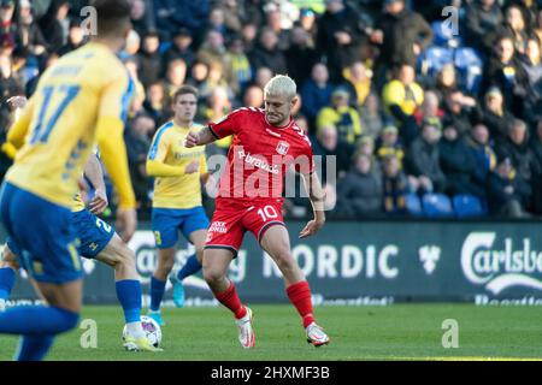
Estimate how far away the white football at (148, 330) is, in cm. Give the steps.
Opposite edges: (122, 332), (162, 332)
Physical size ≈ 35.8 cm
Size in pixels = 162 - 122 = 40 px
Focal length ≈ 1310 px
Distance from the camera = focal length * physical size / size in pixels = 1310 * 35.8 / 40 = 1172.4 cm
